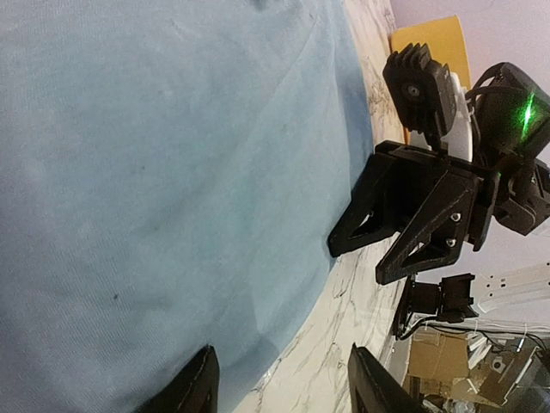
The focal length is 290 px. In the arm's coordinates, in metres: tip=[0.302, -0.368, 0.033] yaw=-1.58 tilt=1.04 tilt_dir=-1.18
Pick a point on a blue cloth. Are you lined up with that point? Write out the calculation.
Blue cloth: pixel (186, 142)
Spot straight below the gripper: (231, 344)
Error right in the picture ≈ -0.022 m
Error up in the picture ≈ 0.075 m
Picture right, in the arm's axes = (cos(yaw), sin(yaw)) = (cos(-1.58), sin(-1.58)) = (-0.009, -1.000)
Picture up, in the arm's axes = (-sin(yaw), cos(yaw)) = (1.000, -0.009)
Move = error right × picture right + error up × picture up = -0.022 × (-0.009, -1.000) + 0.075 × (1.000, -0.009) = (0.075, 0.021) m
New position = tip + move = (0.302, -0.368) + (0.075, 0.021) = (0.377, -0.347) m
Length of the move = √(0.075² + 0.021²) = 0.078 m
Lined up (within 0.02 m)? 0.078 ≥ 0.02, so no
